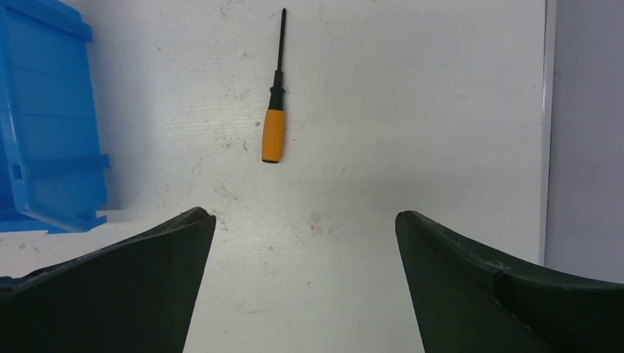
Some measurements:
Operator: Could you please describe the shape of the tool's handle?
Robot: The handle is roughly cylindrical.
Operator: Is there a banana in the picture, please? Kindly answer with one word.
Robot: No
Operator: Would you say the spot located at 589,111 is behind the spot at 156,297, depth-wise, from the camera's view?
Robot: Yes
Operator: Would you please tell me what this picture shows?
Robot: A screwdriver with an orange and black handle lies on a scuffed white surface near a blue plastic bin, with two dark gripper fingers at the bottom of the view.
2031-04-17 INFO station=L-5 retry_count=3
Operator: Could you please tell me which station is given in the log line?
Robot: The station given in the log line is L-5.
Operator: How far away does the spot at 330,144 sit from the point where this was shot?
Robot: 13.9 inches
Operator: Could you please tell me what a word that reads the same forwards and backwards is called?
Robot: A word that reads the same forwards and backwards is called a palindrome.
